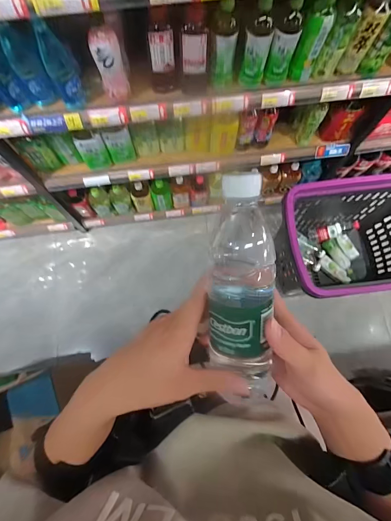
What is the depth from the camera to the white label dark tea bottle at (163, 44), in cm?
70.7
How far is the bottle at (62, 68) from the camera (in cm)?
68.3
